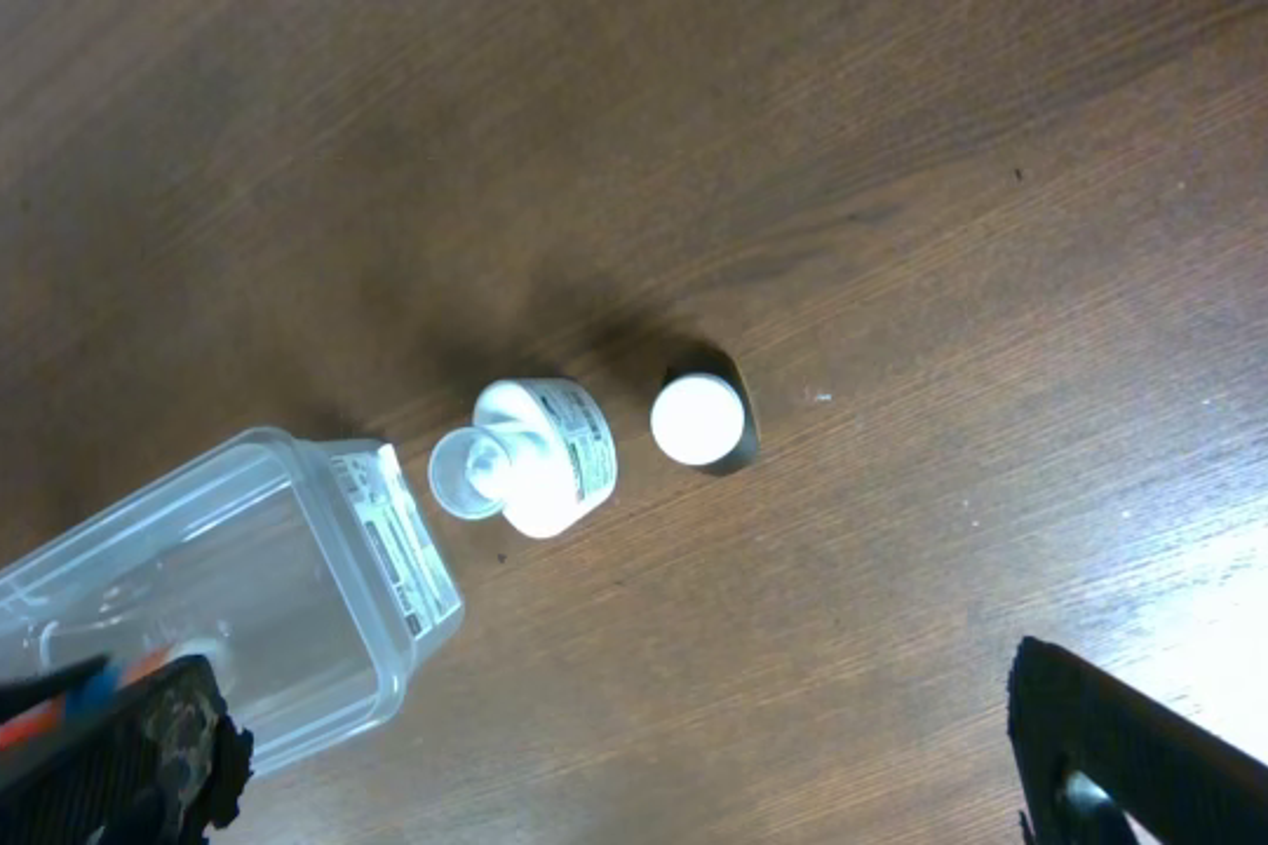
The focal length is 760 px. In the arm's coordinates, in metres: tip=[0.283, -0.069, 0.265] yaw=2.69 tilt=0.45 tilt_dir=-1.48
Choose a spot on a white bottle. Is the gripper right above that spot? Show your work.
White bottle: pixel (527, 465)
Going straight down, the gripper lands at: (728, 469)
Gap right in the image ≈ -0.064 m
Gap up in the image ≈ 0.010 m
Image right, in the arm's axes = (cos(yaw), sin(yaw)) = (cos(2.69), sin(2.69)) = (-0.900, 0.436)
Image up, in the arm's axes = (-sin(yaw), cos(yaw)) = (-0.436, -0.900)
Move = gap right × image right + gap up × image up = -0.064 × (-0.900, 0.436) + 0.010 × (-0.436, -0.900) = (0.053, -0.037) m
Goal = tip + move = (0.283, -0.069) + (0.053, -0.037) = (0.336, -0.106) m
Length of the move = √(0.053² + (-0.037)²) = 0.065 m
Lined up (within 0.02 m)? 0.065 ≥ 0.02, so no
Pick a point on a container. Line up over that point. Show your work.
Container: pixel (259, 564)
Going straight down, the gripper lands at: (728, 469)
Gap right in the image ≈ -0.259 m
Gap up in the image ≈ -0.064 m
Image right, in the arm's axes = (cos(yaw), sin(yaw)) = (cos(2.69), sin(2.69)) = (-0.900, 0.436)
Image up, in the arm's axes = (-sin(yaw), cos(yaw)) = (-0.436, -0.900)
Move = gap right × image right + gap up × image up = -0.259 × (-0.900, 0.436) + (-0.064) × (-0.436, -0.900) = (0.261, -0.055) m
Goal = tip + move = (0.283, -0.069) + (0.261, -0.055) = (0.544, -0.124) m
Length of the move = √(0.261² + (-0.055)²) = 0.267 m
Lined up before moving (within 0.02 m)? 0.267 ≥ 0.02, so no
